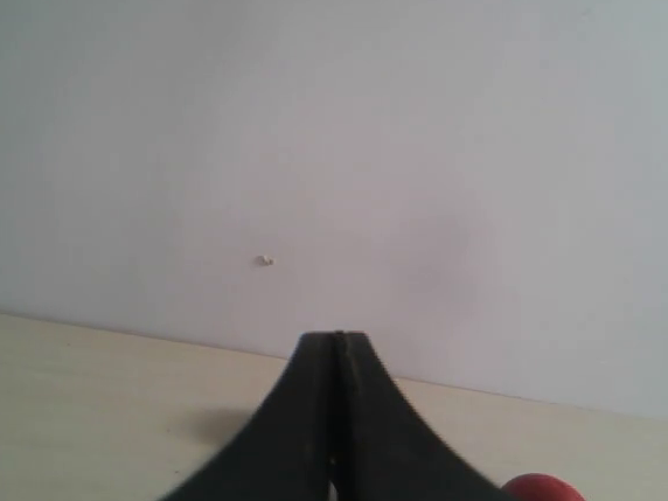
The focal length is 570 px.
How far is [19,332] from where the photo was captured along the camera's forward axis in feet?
2.093

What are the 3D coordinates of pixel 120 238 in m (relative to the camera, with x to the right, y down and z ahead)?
(-0.243, -0.014, 0.659)

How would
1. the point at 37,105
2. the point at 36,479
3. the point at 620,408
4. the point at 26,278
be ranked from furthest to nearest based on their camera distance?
the point at 620,408
the point at 26,278
the point at 37,105
the point at 36,479

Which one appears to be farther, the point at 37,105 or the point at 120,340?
the point at 120,340

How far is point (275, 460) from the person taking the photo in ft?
0.239

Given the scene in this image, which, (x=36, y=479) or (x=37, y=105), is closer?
(x=36, y=479)

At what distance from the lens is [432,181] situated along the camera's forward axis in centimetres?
71.9

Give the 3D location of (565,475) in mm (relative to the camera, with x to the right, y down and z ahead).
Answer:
(277, 269, 711)

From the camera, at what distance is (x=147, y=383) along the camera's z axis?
621 millimetres

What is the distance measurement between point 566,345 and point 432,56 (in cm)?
48.0

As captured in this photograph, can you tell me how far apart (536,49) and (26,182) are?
598 mm

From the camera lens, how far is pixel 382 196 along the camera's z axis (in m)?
0.712

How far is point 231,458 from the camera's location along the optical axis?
0.073 meters

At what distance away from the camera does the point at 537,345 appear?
855 millimetres

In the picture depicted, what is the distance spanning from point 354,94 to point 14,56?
350mm

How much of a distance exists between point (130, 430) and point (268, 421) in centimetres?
51.1

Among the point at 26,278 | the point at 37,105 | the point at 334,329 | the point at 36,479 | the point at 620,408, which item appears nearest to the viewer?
the point at 36,479

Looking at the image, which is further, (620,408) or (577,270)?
(620,408)

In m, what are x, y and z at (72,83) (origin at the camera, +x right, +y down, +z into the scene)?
(-0.267, -0.171, 0.583)

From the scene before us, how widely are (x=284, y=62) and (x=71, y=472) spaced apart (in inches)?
17.26

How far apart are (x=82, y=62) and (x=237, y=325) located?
1.158 ft

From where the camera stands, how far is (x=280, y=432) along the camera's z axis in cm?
8.0

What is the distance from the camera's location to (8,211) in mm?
620
